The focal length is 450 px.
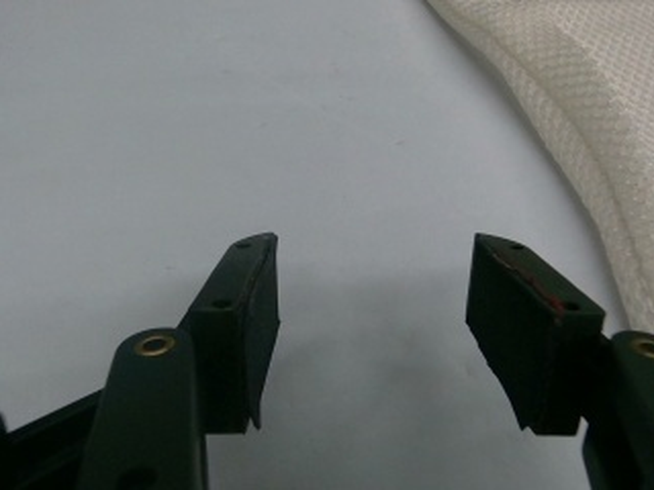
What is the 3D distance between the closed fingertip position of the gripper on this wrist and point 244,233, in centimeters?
4.5

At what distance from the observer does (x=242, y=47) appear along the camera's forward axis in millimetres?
196

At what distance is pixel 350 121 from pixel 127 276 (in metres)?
0.098

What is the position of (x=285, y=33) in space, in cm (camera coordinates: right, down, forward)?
(-1.9, -9.8, 20.5)

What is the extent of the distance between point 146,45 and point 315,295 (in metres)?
0.143

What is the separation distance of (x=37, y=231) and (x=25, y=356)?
4.1 centimetres

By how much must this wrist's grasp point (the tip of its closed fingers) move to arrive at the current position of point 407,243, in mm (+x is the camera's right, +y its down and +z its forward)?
(15, -8, 25)

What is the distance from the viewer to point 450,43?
0.209 meters

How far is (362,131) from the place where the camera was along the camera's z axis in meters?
0.169

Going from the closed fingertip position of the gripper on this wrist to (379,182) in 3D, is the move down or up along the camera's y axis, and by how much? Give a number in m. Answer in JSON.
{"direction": "up", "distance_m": 0.029}

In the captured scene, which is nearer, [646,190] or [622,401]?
[622,401]

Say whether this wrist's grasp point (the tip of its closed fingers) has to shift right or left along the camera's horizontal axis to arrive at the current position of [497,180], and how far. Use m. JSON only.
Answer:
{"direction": "right", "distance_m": 0.050}

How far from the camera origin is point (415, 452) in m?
0.104

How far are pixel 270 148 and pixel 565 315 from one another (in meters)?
0.118

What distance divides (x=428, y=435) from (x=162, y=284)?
0.082m

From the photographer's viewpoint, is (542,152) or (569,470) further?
(542,152)

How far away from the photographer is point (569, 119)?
0.162m

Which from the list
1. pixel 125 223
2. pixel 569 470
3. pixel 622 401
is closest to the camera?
pixel 622 401

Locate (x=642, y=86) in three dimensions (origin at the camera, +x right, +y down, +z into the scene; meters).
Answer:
(0.129, -0.065, 0.178)

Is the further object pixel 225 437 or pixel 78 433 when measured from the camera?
pixel 225 437

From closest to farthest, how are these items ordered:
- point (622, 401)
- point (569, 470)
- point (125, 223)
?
point (622, 401), point (569, 470), point (125, 223)

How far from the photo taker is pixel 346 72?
0.190 m

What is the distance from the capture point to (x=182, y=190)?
0.147 m

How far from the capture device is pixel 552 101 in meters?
0.168

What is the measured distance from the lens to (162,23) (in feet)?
0.671

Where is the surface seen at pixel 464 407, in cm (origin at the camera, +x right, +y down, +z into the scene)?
(3.5, 4.1, 11.1)

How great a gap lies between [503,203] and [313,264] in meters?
0.070
